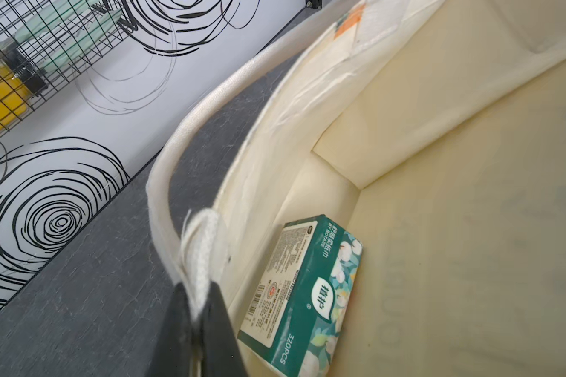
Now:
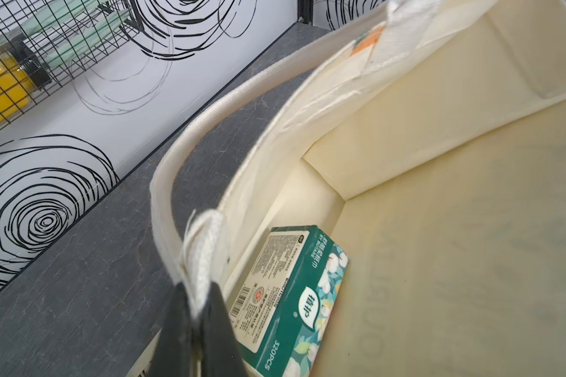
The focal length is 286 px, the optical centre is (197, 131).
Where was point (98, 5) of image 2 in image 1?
[88, 7]
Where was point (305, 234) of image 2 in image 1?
[314, 224]
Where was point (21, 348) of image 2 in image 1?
[41, 345]
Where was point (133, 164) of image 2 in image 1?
[143, 162]
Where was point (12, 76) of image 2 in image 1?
[7, 84]
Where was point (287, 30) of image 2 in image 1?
[295, 16]
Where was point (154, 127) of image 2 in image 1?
[161, 124]
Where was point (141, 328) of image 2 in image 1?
[154, 325]
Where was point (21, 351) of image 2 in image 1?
[41, 348]
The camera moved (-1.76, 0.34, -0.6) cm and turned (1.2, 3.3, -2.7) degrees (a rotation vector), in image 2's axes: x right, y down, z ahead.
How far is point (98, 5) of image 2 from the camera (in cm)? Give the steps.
In image 1: (88, 7)
Lens distortion: small, but non-square pixels can throw off triangulation
Depth ≈ 25.8 cm
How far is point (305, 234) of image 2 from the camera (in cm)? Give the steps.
In image 1: (314, 224)
Lens distortion: small, but non-square pixels can throw off triangulation
Depth ≈ 28.6 cm
